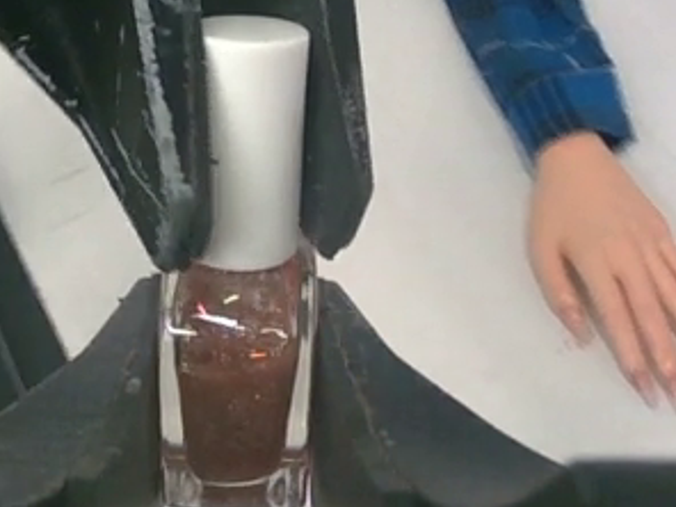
Need depth of the white cap at (254, 126) from the camera.
a) 22.0 centimeters
b) 10.4 centimeters
c) 2.3 centimeters
d) 4.9 centimeters
Answer: b) 10.4 centimeters
Estimate, in the real 3D scene, the distance from the white cap at (254, 126) to the surface at (668, 252).
a) 93.7 centimeters
b) 52.9 centimeters
Answer: b) 52.9 centimeters
Pick the nearer of the surface at (261, 129) and the surface at (668, 252).
a) the surface at (261, 129)
b) the surface at (668, 252)
Answer: a) the surface at (261, 129)
So how far away from us is the surface at (293, 1) in this picture?
a) 11.0 centimeters
b) 23.4 centimeters
Answer: a) 11.0 centimeters
